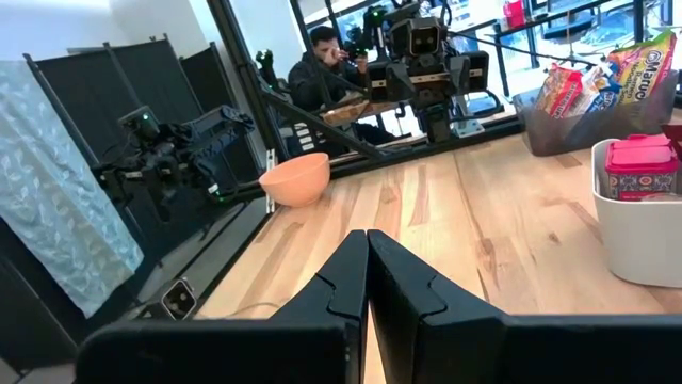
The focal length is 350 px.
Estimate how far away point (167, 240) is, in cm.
301.0
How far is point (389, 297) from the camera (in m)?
0.077
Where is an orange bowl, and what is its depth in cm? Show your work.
Pixel: (296, 178)
Edges: (267, 195), (330, 170)
Apparent size = √((330 − 267)² + (195 − 170)²) = 68 px
True size ≈ 12.9 cm
Distance = focal length × true size / apparent size = 350 × 12.9 / 68 = 66.4 cm
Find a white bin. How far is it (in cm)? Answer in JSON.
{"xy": [639, 244], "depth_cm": 26.3}
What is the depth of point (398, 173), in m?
0.704
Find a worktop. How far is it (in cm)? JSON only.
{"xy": [481, 230], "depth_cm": 42.4}
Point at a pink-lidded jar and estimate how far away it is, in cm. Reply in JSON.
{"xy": [639, 170], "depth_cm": 28.7}
